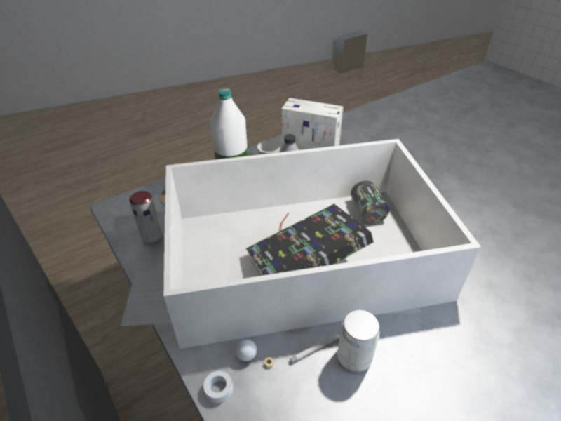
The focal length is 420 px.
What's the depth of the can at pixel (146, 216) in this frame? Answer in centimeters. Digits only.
100.5

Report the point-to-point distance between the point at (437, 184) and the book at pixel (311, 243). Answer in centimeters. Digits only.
51.6

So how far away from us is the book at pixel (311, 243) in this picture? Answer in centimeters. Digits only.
94.4

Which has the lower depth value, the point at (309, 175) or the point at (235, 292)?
point at (235, 292)

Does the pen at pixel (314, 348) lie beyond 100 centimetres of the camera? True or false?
False

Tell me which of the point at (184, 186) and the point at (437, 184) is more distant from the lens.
point at (437, 184)

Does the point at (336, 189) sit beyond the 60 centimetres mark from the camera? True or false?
True

